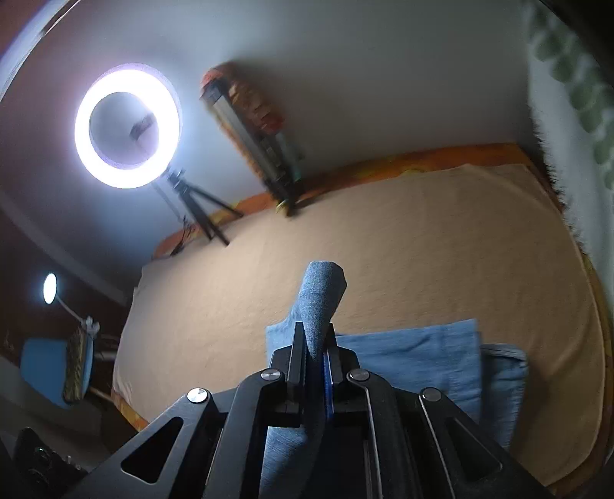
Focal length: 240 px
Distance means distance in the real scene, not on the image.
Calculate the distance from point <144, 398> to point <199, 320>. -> approx. 26.1cm
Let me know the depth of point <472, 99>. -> approx. 28.6cm
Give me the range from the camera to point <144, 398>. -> approx. 37.9cm
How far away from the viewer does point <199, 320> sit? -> approx. 42.3cm
